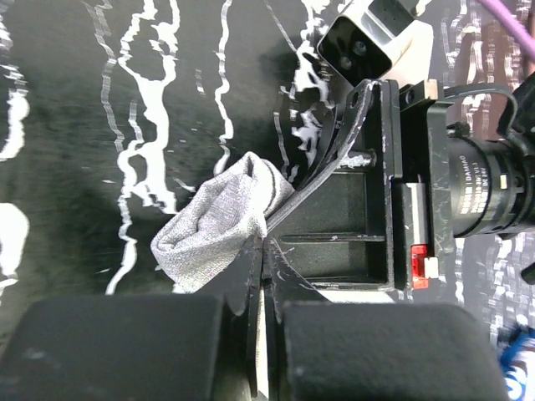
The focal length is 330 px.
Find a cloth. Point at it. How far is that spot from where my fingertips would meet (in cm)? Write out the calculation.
Where the fingertips would meet: pixel (264, 245), depth: about 14.9 cm
Cloth: pixel (209, 230), depth: about 14.5 cm
Ahead = object depth - fingertip depth = 14.5 - 14.9 = -0.4 cm
Right of the fingertips: about -2.4 cm
Down from the fingertips: about -0.7 cm
Straight-line distance = sqrt(ahead^2 + right^2 + down^2) = sqrt((-0.4)^2 + (-2.4)^2 + (-0.7)^2) = 2.5 cm
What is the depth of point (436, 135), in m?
0.148
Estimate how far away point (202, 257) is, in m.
0.141
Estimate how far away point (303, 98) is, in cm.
20.5
